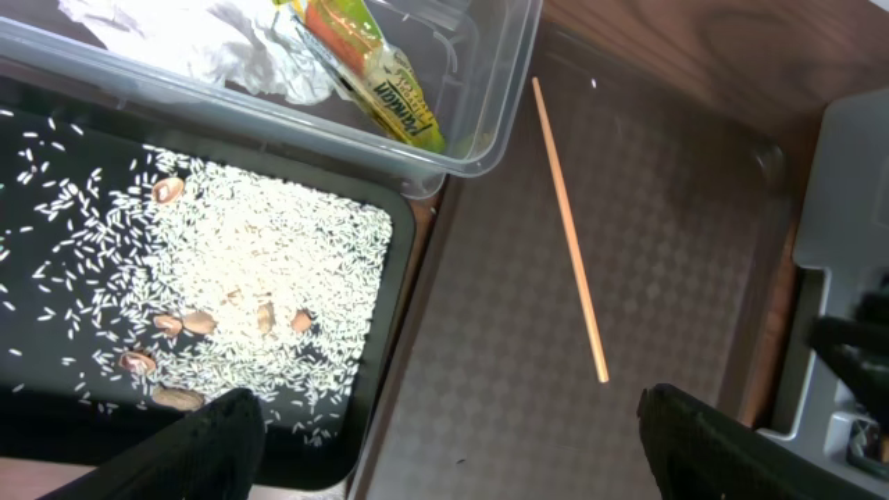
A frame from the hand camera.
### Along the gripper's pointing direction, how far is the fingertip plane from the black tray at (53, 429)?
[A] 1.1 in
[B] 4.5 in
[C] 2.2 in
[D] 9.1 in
[B] 4.5 in

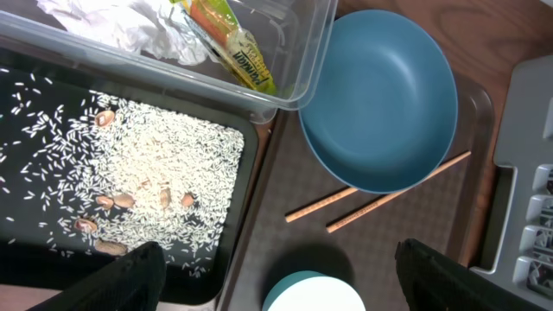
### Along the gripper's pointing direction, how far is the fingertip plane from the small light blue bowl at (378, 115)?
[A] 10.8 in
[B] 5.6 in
[A] 10.8 in

